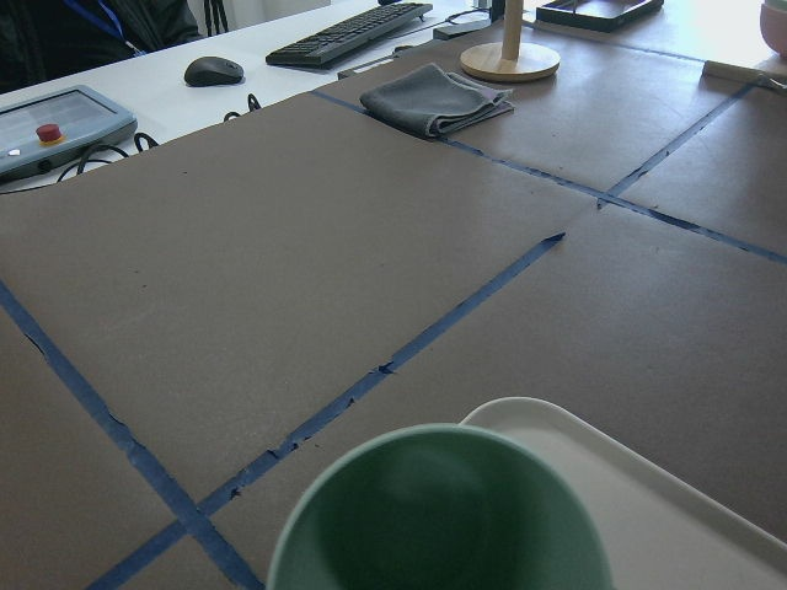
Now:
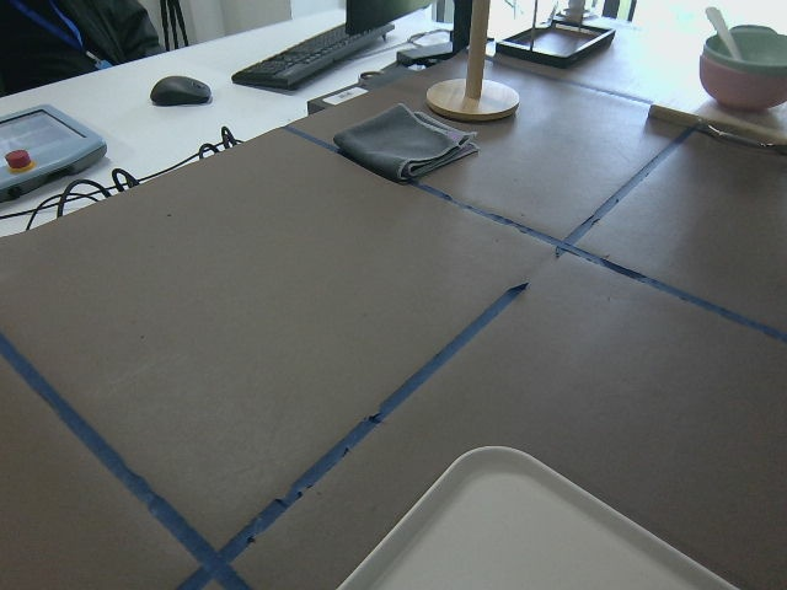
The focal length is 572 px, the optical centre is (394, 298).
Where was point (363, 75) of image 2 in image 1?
[397, 49]
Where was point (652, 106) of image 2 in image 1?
[707, 63]
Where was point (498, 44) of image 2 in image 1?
[539, 9]
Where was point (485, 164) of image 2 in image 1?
[521, 121]
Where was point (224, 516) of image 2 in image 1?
[209, 466]
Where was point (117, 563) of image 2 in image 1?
[88, 512]
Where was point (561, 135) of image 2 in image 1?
[605, 93]
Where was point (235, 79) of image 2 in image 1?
[269, 60]
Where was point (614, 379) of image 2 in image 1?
[663, 331]
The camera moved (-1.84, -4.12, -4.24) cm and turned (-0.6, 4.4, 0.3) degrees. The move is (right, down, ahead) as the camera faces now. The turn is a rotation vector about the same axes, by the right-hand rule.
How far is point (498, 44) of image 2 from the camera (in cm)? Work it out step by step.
Match in image 1: (539, 9)
Lens distortion: small
Corrected for the turn = (539, 9) rotated by (0.6, -4.4, -0.3) degrees = (492, 6)
Disparity in y = 6 − 44 = -38 px
Pixels from centre = 6 − 298 = -292 px
Depth = (focal length × move down − pixels from centre × move ahead) ÷ disparity = (572 × (-4.12) − (-292) × (-4.24)) ÷ (-38) = (-2356.64 − 1238.08) ÷ (-38) = -3594.72 ÷ (-38) = 94.6 cm
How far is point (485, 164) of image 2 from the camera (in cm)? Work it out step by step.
Match in image 1: (521, 121)
Lens distortion: small
Corrected for the turn = (521, 121) rotated by (0.6, -4.4, -0.3) degrees = (475, 116)
Disparity in y = 116 − 164 = -48 px
Pixels from centre = 116 − 298 = -182 px
Depth = (focal length × move down − pixels from centre × move ahead) ÷ disparity = (572 × (-4.12) − (-182) × (-4.24)) ÷ (-48) = (-2356.64 − 771.68) ÷ (-48) = -3128.32 ÷ (-48) = 65.2 cm
